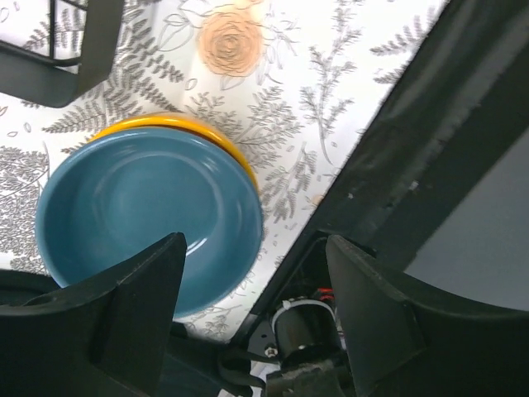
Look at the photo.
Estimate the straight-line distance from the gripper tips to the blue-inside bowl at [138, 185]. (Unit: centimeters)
9.2 centimeters
